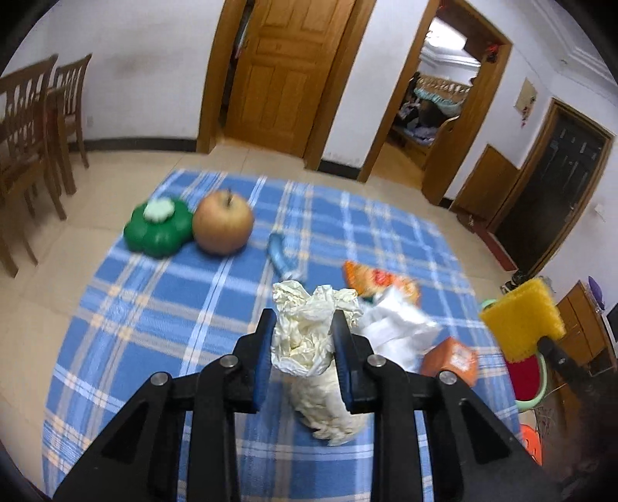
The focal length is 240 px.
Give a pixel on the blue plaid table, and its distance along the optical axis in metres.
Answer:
[155, 309], 0.185 metres

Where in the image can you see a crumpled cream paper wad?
(309, 332)

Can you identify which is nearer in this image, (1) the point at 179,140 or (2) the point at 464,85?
(1) the point at 179,140

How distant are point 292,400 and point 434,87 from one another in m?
4.922

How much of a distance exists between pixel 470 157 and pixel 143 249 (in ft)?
8.349

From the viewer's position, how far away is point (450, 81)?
2.633 m

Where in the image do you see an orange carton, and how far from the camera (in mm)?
(450,361), 171 mm

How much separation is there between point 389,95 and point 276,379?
6.202 ft

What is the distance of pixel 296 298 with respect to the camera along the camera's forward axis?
0.127 meters

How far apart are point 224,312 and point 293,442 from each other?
13.1 cm

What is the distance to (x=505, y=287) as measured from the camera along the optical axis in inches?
54.57

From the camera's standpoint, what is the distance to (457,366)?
0.553 ft

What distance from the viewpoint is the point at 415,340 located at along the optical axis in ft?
0.669

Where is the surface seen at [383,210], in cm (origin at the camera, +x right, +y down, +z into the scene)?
(14.7, -8.6, 42.8)

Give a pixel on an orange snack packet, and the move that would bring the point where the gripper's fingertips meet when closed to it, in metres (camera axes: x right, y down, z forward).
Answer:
(371, 278), offset (0.076, -0.008, 0.137)

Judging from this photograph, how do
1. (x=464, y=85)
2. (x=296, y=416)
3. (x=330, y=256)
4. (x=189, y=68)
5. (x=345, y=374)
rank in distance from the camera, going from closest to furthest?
1. (x=345, y=374)
2. (x=296, y=416)
3. (x=330, y=256)
4. (x=189, y=68)
5. (x=464, y=85)

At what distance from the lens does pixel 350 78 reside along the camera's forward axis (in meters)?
1.308

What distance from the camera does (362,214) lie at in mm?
401

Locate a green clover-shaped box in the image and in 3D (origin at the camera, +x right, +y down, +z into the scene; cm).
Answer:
(158,228), at (-16.0, -3.0, 22.3)

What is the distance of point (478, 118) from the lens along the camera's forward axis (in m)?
1.472

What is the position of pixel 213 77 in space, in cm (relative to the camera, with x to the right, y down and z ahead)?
(-64.3, -124.0, 121.1)

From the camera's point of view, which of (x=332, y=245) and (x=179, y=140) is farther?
(x=179, y=140)

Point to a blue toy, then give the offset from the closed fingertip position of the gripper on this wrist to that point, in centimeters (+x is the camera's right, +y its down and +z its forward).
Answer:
(282, 257), offset (-2.6, -3.3, 13.9)
